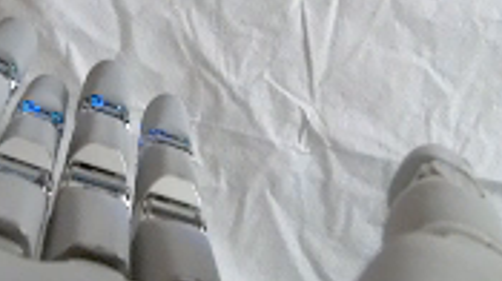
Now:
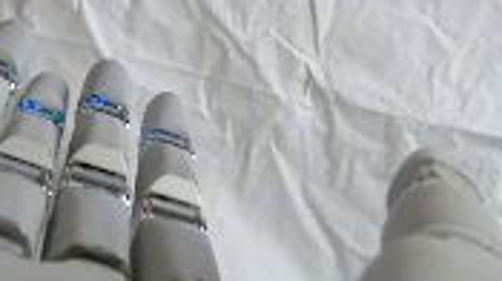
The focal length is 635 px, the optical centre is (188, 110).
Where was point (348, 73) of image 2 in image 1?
[344, 117]
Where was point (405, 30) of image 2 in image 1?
[401, 73]
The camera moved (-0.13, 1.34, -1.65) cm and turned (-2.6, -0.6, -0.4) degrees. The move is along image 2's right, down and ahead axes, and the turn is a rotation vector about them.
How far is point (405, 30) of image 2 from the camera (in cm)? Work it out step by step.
In image 1: (401, 73)
Lens distortion: small, but non-square pixels can throw off triangulation
Estimated depth ≈ 59.7 cm
